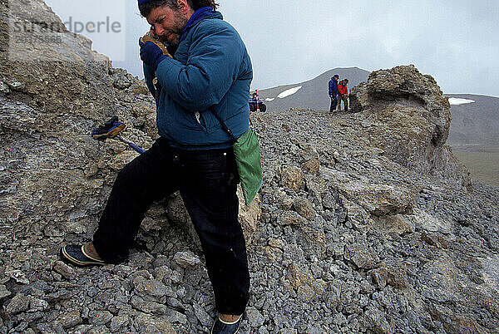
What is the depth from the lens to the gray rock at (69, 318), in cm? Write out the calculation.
Opposite edges: (57, 322), (80, 314)
Real span parallel to the image plane ≈ 16.3 cm
Span in pixels = sqrt((80 - 57)^2 + (322 - 314)^2) = 24 px
Focal length ≈ 290 px
Distance from the camera = focal length * real span / span in pixels = 290 * 16.3 / 24 = 197.0 cm
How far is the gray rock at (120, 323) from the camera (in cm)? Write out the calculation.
Opposite edges: (109, 327), (129, 316)
Real span parallel to the image plane ≈ 15.2 cm
Span in pixels = sqrt((129 - 109)^2 + (327 - 316)^2) = 23 px
Distance from the camera = focal length * real span / span in pixels = 290 * 15.2 / 23 = 191.7 cm
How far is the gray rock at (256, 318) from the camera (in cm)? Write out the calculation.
Opposite edges: (254, 307), (254, 327)
Real span parallel to the image plane ≈ 16.6 cm
Span in pixels = 327 - 307 = 20 px
Distance from the camera = focal length * real span / span in pixels = 290 * 16.6 / 20 = 240.7 cm
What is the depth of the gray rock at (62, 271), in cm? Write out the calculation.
Opposite edges: (53, 262), (75, 277)
Real span parallel to the image plane ≈ 19.9 cm
Span in pixels = sqrt((75 - 53)^2 + (277 - 262)^2) = 27 px
Distance from the camera = focal length * real span / span in pixels = 290 * 19.9 / 27 = 213.7 cm
